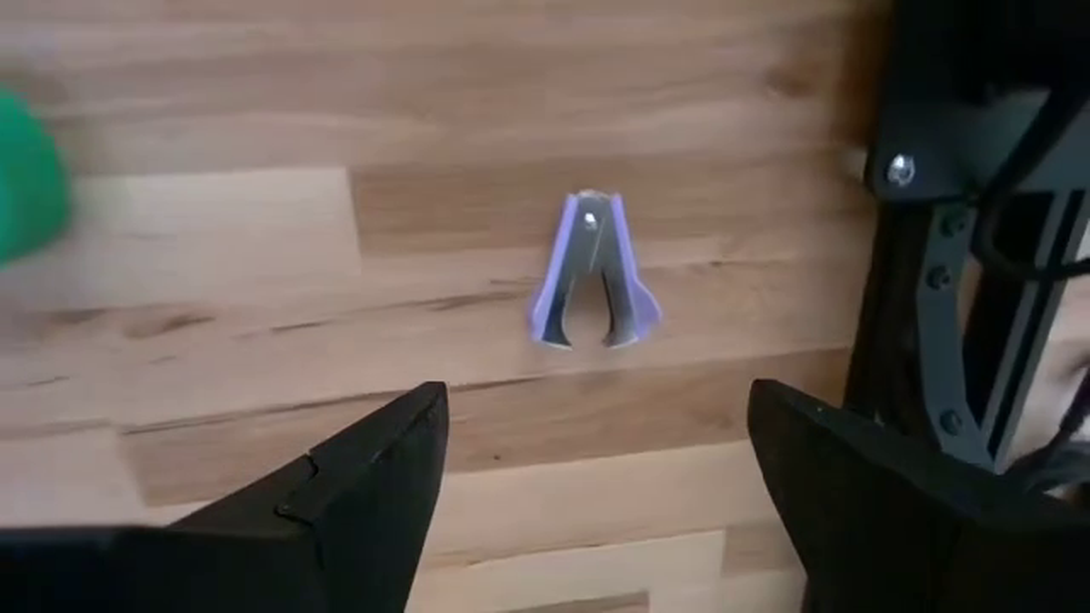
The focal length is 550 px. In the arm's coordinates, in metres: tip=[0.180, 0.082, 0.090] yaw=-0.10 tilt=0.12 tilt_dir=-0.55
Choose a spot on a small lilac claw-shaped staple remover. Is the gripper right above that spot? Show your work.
Small lilac claw-shaped staple remover: pixel (591, 249)
Going straight down, the gripper lands at: (555, 248)
Error right in the picture ~ 0.013 m
Error up in the picture ~ -0.001 m
Picture right, in the arm's axes = (cos(yaw), sin(yaw)) = (cos(-0.10), sin(-0.10)) = (0.995, -0.100)
Picture up, in the arm's axes = (-sin(yaw), cos(yaw)) = (0.100, 0.995)
Move = error right * picture right + error up * picture up = 0.013 * (0.995, -0.100) + (-0.001) * (0.100, 0.995) = (0.013, -0.002) m
Target = tip + move = (0.180, 0.082) + (0.013, -0.002) = (0.193, 0.080) m
Length of the move = sqrt(0.013**2 + (-0.002)**2) = 0.013 m
Lined up (within 0.02 m)? 0.013 < 0.02, so yes
